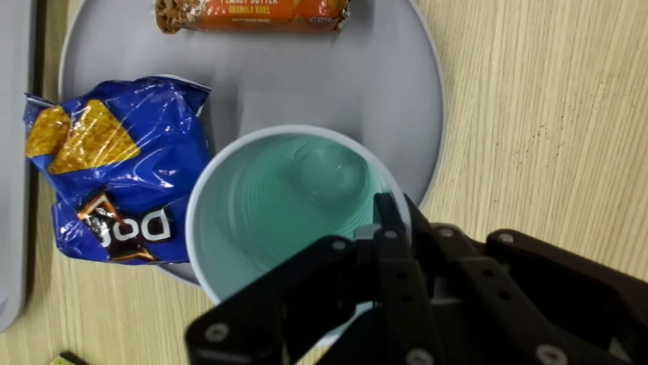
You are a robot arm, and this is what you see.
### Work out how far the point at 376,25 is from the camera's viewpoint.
about 24.3 cm

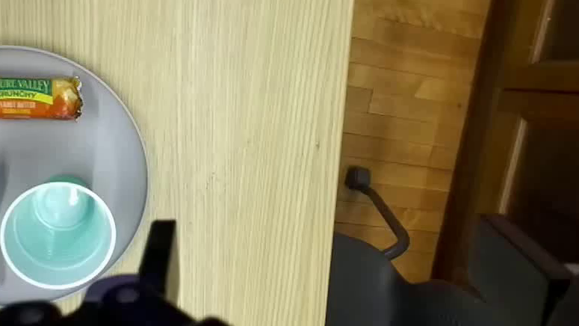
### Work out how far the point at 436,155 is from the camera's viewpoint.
about 152.3 cm

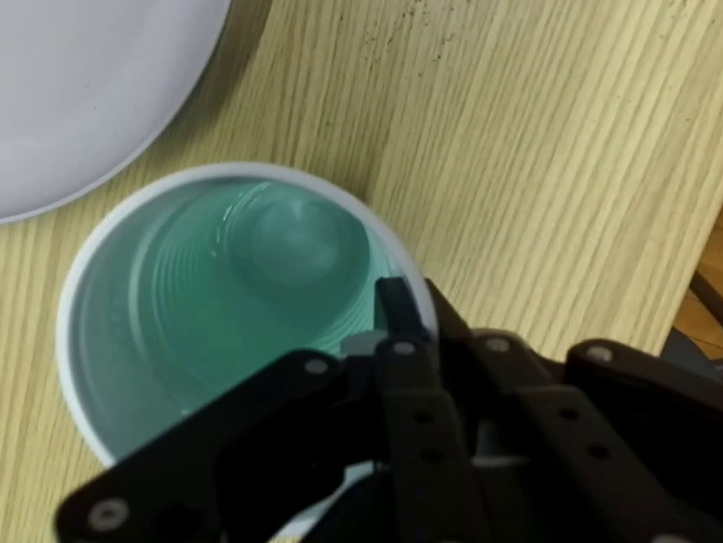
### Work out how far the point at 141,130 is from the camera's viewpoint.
about 25.0 cm

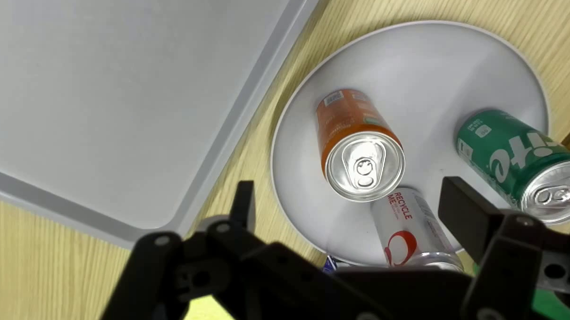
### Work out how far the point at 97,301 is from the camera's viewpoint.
about 44.0 cm

